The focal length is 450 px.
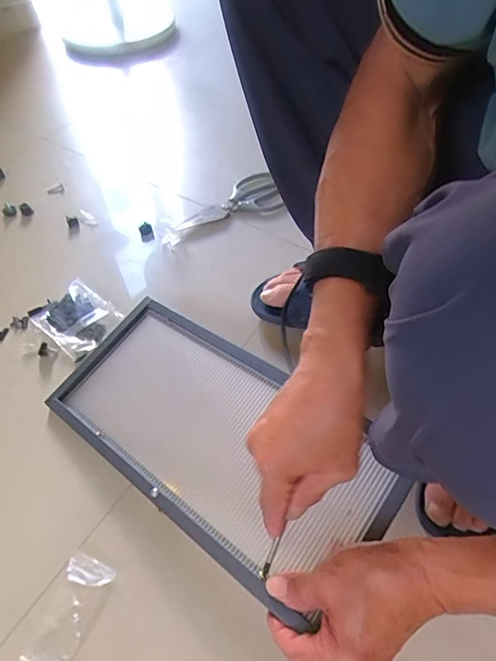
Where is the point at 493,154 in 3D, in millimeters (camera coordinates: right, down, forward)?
(153, -110, 278)

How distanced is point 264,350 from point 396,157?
11.64 inches

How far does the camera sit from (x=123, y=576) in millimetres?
413

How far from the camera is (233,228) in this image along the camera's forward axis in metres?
0.692

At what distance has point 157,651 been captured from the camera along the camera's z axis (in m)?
0.383

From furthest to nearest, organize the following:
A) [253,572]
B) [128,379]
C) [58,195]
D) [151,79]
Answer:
[151,79] → [58,195] → [128,379] → [253,572]

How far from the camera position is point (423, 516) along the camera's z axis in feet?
1.370

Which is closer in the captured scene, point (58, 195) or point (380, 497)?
point (380, 497)

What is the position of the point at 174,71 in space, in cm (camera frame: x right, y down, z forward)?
(-18.1, -63.6, 109.5)

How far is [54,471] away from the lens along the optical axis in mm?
477

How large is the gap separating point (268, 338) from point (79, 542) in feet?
0.969

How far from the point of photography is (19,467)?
1.578 feet

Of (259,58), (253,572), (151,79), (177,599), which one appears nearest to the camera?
(253,572)

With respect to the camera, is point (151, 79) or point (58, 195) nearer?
point (58, 195)

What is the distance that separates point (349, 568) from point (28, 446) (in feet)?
1.181

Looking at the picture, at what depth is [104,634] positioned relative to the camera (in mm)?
389

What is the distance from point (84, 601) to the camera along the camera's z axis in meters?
0.402

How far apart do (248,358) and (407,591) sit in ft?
0.829

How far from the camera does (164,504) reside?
1.356 feet

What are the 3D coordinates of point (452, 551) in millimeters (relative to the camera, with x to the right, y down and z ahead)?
(136, 147, 303)

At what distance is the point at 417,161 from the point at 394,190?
0.031m

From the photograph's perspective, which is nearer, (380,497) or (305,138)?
(380,497)

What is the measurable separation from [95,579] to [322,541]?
0.208 metres
